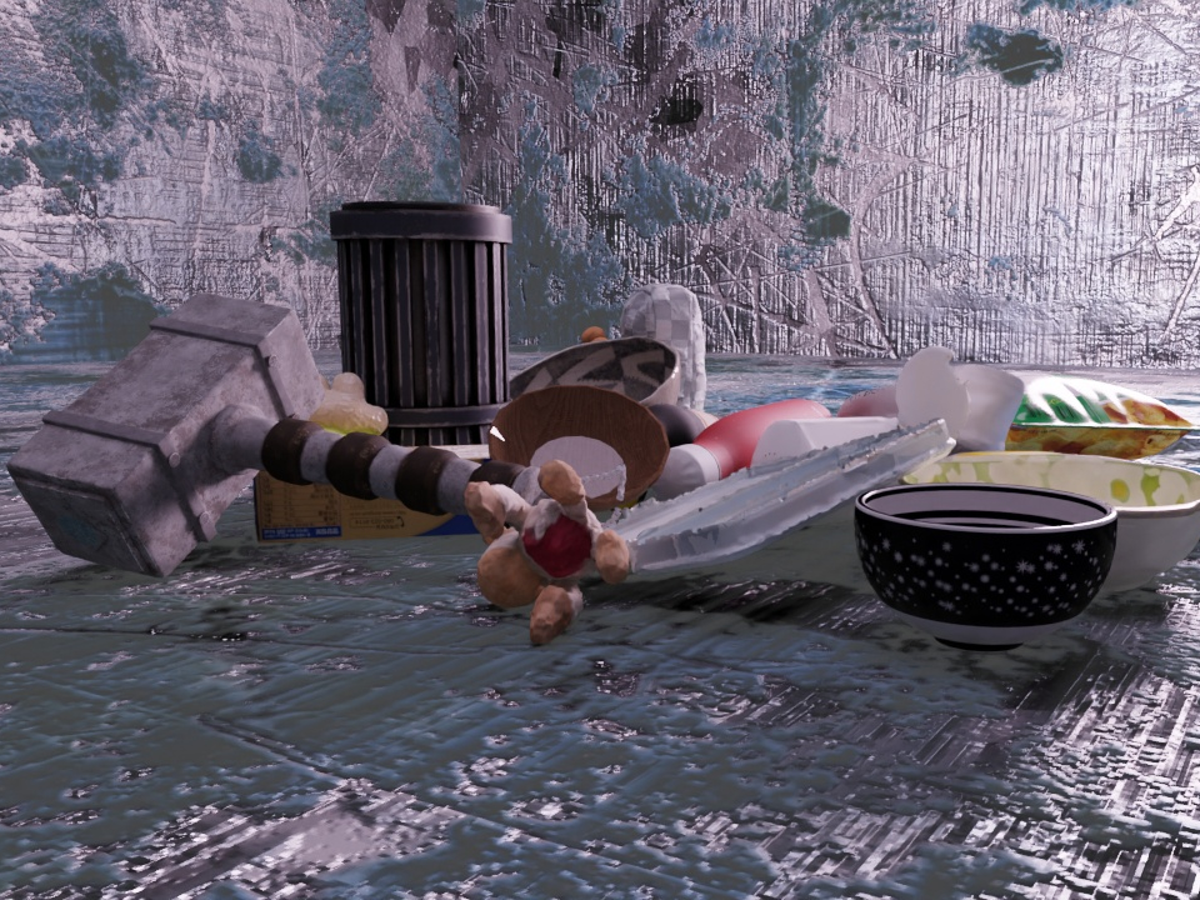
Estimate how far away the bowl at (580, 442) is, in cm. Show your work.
Opposite edges: (510, 400), (658, 478)
Physical size parallel to the image plane ≈ 10.9 cm
Apparent size = √((658 − 510)² + (478 − 400)²) = 167 px
Focal length ≈ 1150 px
Depth = focal length × physical size / apparent size = 1150 × 10.9 / 167 = 75.1 cm
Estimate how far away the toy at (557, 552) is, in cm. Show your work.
Opposite edges: (467, 486), (568, 627)
Physical size parallel to the image plane ≈ 8.8 cm
Apparent size = √((568 − 467)² + (627 − 486)²) = 173 px
Depth = focal length × physical size / apparent size = 1150 × 8.8 / 173 = 58.5 cm
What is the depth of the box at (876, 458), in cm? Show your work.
Opposite edges: (731, 476), (997, 372)
Physical size parallel to the image plane ≈ 19.8 cm
Apparent size = √((997 − 731)² + (476 − 372)²) = 286 px
Depth = focal length × physical size / apparent size = 1150 × 19.8 / 286 = 79.6 cm
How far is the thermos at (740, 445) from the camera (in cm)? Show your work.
Opposite edges: (650, 497), (827, 408)
Physical size parallel to the image plane ≈ 15.4 cm
Apparent size = √((827 − 650)² + (497 − 408)²) = 198 px
Depth = focal length × physical size / apparent size = 1150 × 15.4 / 198 = 89.4 cm
